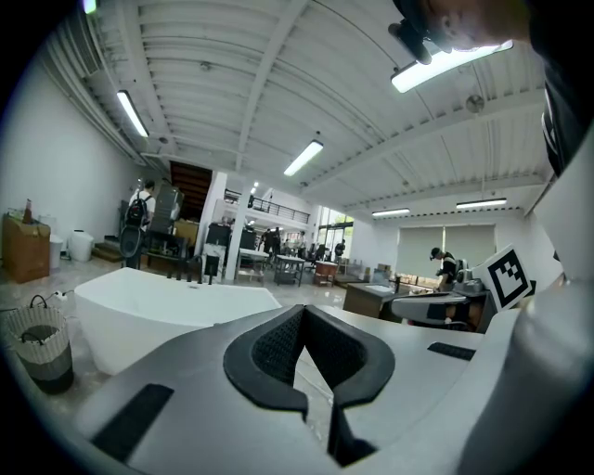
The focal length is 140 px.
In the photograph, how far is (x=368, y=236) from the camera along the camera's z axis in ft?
19.25

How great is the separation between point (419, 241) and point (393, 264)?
1.32m

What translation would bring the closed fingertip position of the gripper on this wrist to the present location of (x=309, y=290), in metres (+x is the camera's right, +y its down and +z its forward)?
(0.196, 1.390, 3.569)

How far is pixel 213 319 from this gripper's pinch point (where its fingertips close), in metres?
1.51

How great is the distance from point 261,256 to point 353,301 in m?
2.53

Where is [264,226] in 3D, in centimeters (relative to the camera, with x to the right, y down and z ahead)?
(-170.5, -49.7, 617.9)

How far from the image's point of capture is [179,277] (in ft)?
3.40

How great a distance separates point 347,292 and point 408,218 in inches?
195.32

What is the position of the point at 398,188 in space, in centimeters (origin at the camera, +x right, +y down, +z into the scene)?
(240.7, -122.8, 300.5)

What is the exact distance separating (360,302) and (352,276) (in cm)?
463.0

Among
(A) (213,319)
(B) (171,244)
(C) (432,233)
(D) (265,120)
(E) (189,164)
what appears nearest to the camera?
(A) (213,319)

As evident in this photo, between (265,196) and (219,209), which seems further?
(265,196)

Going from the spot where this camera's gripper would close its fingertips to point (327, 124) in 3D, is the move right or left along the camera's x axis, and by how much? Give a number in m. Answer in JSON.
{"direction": "right", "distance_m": 0.361}

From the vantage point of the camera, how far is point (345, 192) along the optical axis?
12.923 ft

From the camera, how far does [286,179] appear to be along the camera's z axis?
3774 millimetres

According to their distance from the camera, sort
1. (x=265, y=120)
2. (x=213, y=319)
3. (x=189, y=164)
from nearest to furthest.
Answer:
(x=213, y=319) → (x=265, y=120) → (x=189, y=164)

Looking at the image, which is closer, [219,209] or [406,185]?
[406,185]

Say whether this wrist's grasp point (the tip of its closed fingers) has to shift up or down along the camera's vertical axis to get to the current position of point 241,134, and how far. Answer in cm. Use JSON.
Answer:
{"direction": "up", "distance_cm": 175.6}

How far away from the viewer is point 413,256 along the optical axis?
4.52m

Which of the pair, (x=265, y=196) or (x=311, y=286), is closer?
(x=311, y=286)

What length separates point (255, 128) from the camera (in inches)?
77.03

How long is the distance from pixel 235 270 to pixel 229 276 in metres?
0.21

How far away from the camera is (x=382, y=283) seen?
15.593 feet

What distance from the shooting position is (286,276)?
4056 mm

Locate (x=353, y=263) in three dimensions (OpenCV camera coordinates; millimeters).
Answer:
(2290, 1173, 6046)

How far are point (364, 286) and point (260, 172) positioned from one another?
3590 mm

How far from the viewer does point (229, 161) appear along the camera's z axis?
10.088 ft
